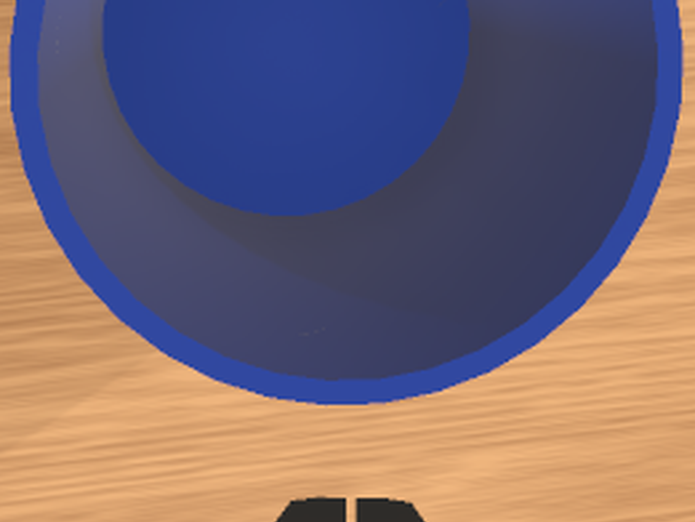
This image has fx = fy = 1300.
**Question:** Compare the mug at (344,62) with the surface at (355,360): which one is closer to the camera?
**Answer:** The surface at (355,360)

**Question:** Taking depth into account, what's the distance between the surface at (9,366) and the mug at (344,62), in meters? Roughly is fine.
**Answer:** 0.09 meters

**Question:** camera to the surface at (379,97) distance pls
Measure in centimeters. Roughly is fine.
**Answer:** 25 centimeters

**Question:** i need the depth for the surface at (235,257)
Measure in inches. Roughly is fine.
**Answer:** 8 inches

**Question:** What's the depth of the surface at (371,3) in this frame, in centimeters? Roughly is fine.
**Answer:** 24 centimeters

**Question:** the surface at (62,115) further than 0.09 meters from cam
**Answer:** Yes

